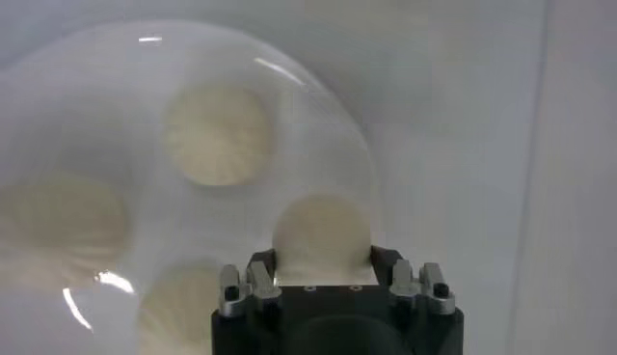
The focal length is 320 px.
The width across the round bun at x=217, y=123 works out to 3.3 inches.
